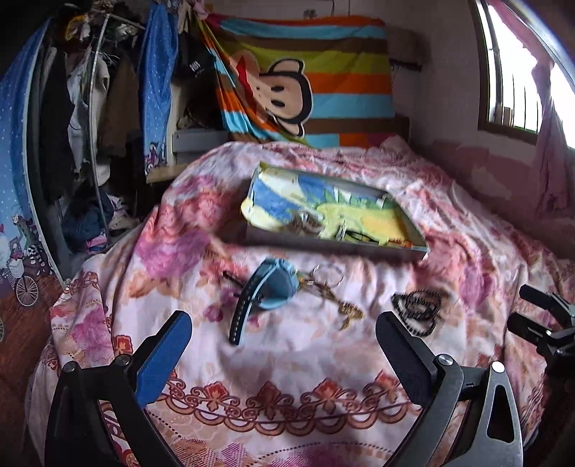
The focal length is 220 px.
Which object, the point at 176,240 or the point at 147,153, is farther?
the point at 147,153

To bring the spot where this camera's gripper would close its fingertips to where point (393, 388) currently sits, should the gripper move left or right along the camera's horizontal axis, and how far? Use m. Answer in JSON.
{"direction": "right", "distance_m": 0.086}

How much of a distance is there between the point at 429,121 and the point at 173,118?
1.984m

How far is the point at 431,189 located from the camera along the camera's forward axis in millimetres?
968

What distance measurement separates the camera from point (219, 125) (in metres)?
1.183

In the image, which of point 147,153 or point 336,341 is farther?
point 147,153

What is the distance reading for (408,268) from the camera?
37.4 cm

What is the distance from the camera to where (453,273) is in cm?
31.5

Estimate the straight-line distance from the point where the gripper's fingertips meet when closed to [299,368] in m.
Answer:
0.078

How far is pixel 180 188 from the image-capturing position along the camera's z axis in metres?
0.484

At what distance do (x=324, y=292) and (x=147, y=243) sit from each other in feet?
0.892

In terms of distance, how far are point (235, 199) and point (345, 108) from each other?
5.052 feet

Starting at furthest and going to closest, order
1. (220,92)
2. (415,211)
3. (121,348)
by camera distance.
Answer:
1. (220,92)
2. (415,211)
3. (121,348)

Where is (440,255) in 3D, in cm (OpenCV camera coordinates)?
(32.1, 1.0, 37.1)

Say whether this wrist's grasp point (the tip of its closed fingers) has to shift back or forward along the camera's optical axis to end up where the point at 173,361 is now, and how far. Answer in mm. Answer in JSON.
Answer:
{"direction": "back", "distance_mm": 48}

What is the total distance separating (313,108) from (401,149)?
743 mm

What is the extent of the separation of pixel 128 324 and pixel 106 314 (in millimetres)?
33

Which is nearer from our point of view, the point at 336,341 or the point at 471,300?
the point at 336,341

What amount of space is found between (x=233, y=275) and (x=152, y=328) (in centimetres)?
12.0

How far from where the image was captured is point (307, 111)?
4.698 ft

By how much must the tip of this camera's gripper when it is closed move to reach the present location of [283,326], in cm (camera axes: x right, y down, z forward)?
(0.0, 4.7, 9.9)

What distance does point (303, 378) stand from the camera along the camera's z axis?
0.530ft

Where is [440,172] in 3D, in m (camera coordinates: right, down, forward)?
(1.020, -0.510, 1.110)

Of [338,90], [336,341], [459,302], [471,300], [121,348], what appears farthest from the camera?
[338,90]

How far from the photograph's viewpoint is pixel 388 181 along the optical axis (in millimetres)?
907

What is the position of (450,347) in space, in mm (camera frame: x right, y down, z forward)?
(188, 110, 180)

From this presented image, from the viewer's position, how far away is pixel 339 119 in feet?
4.866
